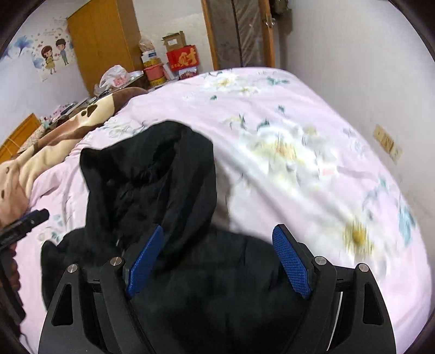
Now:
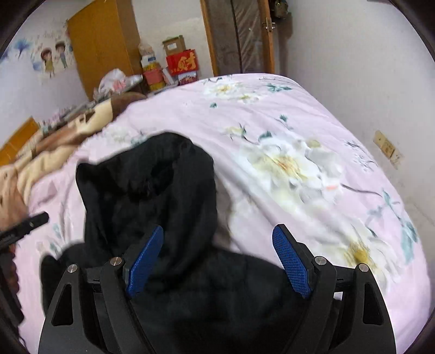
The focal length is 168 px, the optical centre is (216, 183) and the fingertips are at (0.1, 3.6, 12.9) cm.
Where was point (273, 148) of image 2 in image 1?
[271, 136]
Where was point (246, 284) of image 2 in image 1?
[245, 264]
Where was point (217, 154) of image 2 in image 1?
[216, 141]
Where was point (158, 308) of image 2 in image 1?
[157, 288]
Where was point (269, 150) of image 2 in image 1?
[267, 137]
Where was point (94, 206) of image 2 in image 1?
[98, 193]
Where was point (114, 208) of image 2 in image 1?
[116, 194]
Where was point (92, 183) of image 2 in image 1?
[96, 170]
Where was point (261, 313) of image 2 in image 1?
[260, 293]
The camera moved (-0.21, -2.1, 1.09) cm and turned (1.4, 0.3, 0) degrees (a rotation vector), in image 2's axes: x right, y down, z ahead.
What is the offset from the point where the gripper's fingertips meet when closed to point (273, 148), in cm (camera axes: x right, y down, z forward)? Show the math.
Match in image 1: (271, 136)
Lens distortion: small
With the camera's turn undone = (271, 136) rotated by (-1.4, -0.3, 0) degrees = (270, 140)
Parallax in y = 140 - 148 = -8 px, too small to triangulate
Estimated depth ≈ 32.1 cm
Right of the camera ≈ 11.5 cm
Down from the camera ≈ -6.9 cm
Offset = (right, down, depth) - fingertips = (11.5, -6.9, 32.1) - (0.1, 3.6, 12.9) = (11.4, -10.5, 19.2) cm
Would the fingertips close on that exact spot? no
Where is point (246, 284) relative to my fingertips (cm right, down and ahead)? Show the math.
Match in image 1: (245, 264)
Lens distortion: too large to triangulate
Estimated depth ≈ 16.7 cm
Right of the camera ≈ 3.4 cm
Down from the camera ≈ 11.8 cm
Offset = (right, down, depth) - fingertips = (3.4, 11.8, 16.7) - (0.1, 3.6, 12.9) = (3.3, 8.2, 3.8) cm
Would the fingertips close on that exact spot? no
